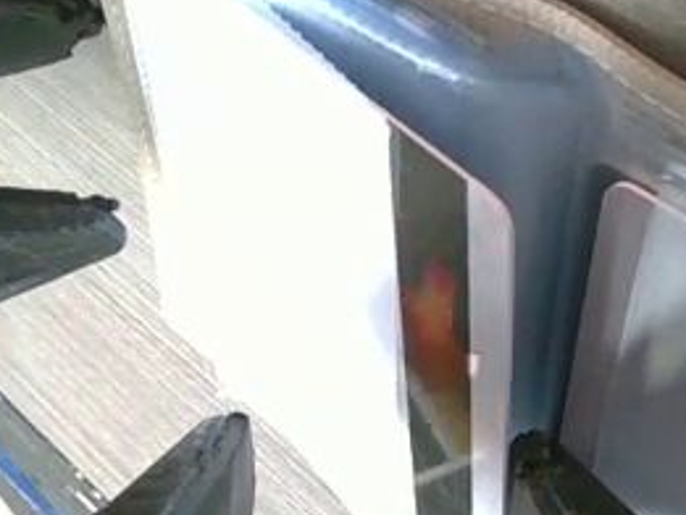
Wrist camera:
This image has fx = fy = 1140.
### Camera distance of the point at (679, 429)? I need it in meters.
0.123

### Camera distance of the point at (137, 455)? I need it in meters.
0.313

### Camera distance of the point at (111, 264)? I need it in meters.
0.248

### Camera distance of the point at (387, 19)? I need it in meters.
0.121

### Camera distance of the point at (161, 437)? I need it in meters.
0.289

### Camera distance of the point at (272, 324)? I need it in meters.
0.172

